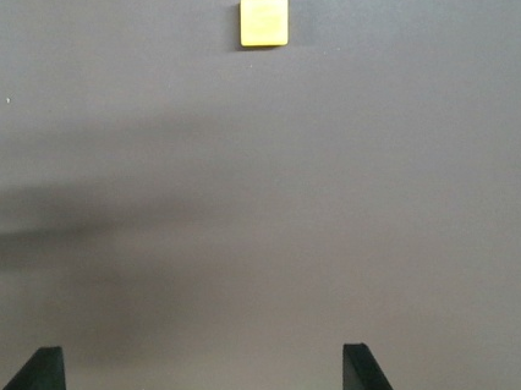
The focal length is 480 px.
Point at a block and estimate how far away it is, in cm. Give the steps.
Position in the image: (263, 14)
Edges: (241, 21), (288, 21)
Apparent span = 288 - 241 = 47 px
Physical span ≈ 5.0 cm
Depth = focal length * physical span / apparent span = 480 * 5.0 / 47 = 51.1 cm
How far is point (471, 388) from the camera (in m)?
0.68
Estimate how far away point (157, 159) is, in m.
0.59
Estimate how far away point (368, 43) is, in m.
0.56
